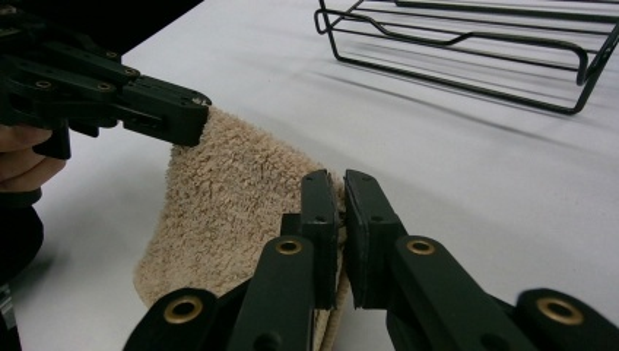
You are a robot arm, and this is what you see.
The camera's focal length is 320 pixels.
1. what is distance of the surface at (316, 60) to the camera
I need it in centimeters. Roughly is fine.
Approximately 32 centimeters
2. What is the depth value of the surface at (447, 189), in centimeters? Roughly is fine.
Approximately 19 centimeters
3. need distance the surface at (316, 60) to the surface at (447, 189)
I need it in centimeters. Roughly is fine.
Approximately 20 centimeters
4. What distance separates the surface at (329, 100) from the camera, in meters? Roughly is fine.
Approximately 0.28 meters
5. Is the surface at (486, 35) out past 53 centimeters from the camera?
No
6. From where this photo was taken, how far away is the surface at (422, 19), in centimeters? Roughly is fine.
Approximately 31 centimeters
